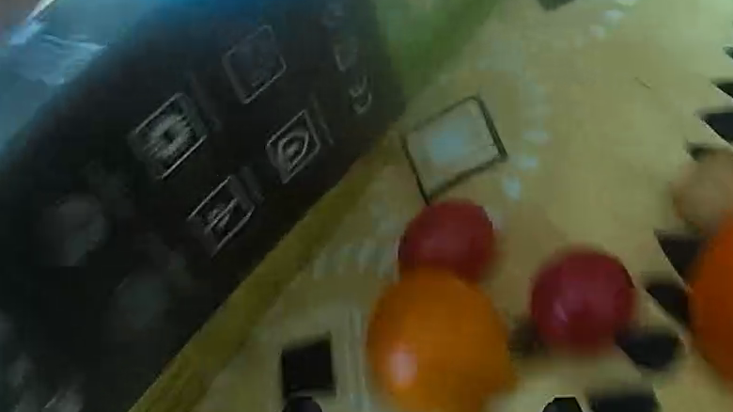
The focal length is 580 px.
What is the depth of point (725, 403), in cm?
12.3
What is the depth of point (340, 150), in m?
0.159
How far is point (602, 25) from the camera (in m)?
0.206
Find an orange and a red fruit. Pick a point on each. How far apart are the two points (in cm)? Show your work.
Orange: pixel (436, 344), depth ≈ 13.5 cm
Red fruit: pixel (576, 288), depth ≈ 13.4 cm
Gap in the image plane ≈ 3.6 cm
Depth gap = 13.5 − 13.4 = 0.1 cm
Distance = √(gap in the image plane² + depth gap²) = √(3.6² + 0.1²) = 3.6 cm
